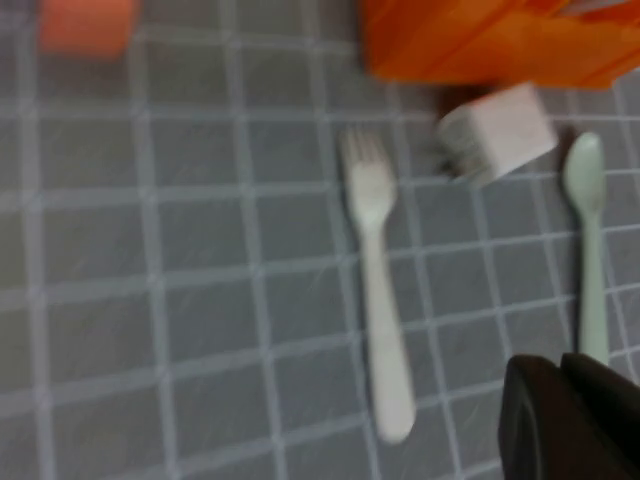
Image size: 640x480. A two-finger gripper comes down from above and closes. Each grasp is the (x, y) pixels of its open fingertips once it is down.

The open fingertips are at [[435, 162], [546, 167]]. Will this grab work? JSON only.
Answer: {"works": true}

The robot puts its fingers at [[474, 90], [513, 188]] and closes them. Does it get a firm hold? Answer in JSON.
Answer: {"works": false, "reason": "blocked"}

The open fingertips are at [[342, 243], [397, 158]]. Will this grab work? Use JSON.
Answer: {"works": false, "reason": "slips"}

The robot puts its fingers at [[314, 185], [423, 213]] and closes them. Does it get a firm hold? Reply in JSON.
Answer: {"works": true}

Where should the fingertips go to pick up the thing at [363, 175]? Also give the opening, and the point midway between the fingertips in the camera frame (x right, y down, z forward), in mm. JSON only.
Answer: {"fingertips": [[317, 185], [421, 212]], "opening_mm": 67, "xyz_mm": [31, -28, 342]}

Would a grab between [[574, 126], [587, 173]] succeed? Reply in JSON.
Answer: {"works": true}

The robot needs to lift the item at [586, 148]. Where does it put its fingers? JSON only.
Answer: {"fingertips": [[550, 153], [603, 147]]}

